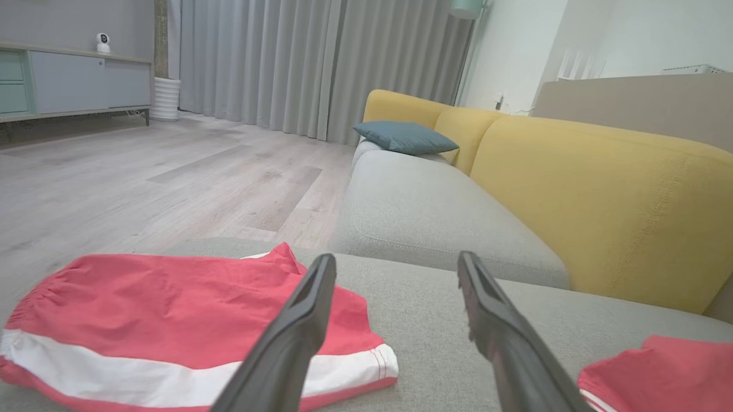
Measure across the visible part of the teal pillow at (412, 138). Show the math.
Physical size ≈ 64.6 cm
Edge pixels: (354, 127), (459, 148)
Size in the image = √((459 - 354)² + (148 - 127)²) = 107 px
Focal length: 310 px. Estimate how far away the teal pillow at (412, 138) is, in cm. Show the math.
Distance from the camera = focal length × physical size / size in the image = 310 × 64.6 / 107 = 187.2 cm
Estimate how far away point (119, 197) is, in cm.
127.1
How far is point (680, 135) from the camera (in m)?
0.894
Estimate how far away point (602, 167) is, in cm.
76.4
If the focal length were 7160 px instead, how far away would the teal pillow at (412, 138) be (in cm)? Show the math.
Distance from the camera = focal length × physical size / size in the image = 7160 × 64.6 / 107 = 4322.8 cm
